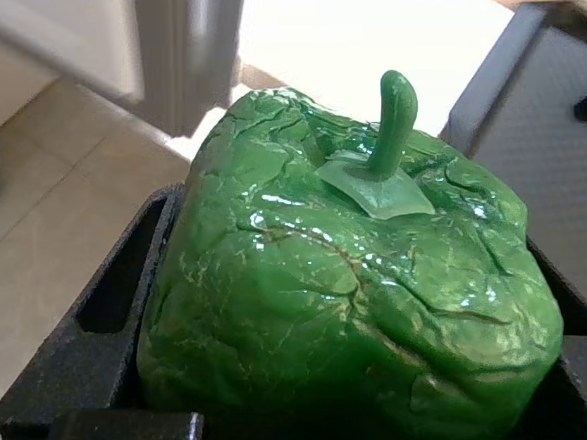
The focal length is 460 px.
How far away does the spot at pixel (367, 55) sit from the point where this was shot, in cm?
44.4cm
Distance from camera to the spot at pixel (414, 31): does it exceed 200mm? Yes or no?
yes
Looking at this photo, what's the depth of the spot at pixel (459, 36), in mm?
435mm
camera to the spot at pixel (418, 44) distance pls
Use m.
0.438m
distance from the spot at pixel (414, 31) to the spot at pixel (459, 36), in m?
0.042m
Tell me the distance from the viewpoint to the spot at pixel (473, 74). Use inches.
15.2in
